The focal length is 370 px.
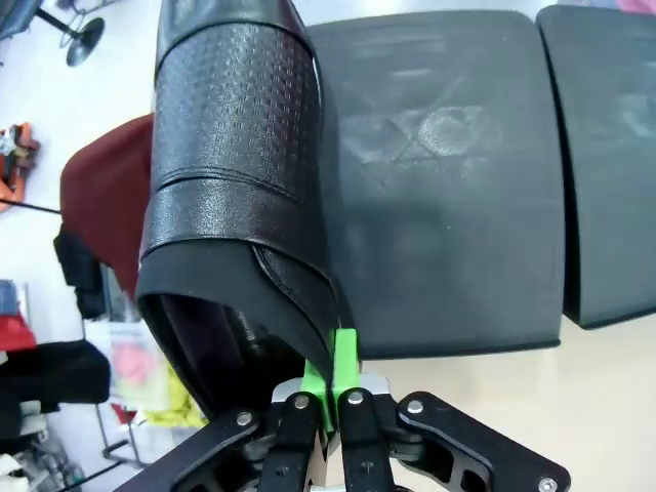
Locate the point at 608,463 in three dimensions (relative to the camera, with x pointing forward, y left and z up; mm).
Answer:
(268, -295, -226)

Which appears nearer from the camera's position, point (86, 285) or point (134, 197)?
point (134, 197)

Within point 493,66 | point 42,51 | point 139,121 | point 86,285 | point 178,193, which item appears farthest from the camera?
point 42,51

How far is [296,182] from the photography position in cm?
12.4

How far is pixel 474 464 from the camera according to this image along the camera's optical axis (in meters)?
0.08

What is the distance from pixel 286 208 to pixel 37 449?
2865 mm

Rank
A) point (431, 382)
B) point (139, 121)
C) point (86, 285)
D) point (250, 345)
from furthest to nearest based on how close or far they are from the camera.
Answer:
point (86, 285), point (139, 121), point (431, 382), point (250, 345)

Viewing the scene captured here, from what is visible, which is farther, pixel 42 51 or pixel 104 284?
pixel 42 51

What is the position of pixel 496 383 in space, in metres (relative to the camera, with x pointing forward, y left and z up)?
(0.307, -0.153, -0.122)

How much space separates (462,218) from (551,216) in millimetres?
67

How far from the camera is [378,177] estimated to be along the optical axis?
0.24 m

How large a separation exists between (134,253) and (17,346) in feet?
1.69

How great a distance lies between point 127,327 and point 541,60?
1.40m

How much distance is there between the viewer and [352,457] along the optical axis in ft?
0.27

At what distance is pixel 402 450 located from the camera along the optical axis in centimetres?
9.9

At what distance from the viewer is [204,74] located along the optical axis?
0.12 m

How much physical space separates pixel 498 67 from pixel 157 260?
0.24 m

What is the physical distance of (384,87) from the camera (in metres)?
0.23

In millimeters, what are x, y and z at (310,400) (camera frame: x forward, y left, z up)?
(107, 6, -45)

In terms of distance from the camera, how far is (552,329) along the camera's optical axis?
0.24 meters

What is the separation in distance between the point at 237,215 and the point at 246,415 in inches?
2.36

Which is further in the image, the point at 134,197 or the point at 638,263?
the point at 134,197

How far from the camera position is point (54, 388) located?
0.86 meters
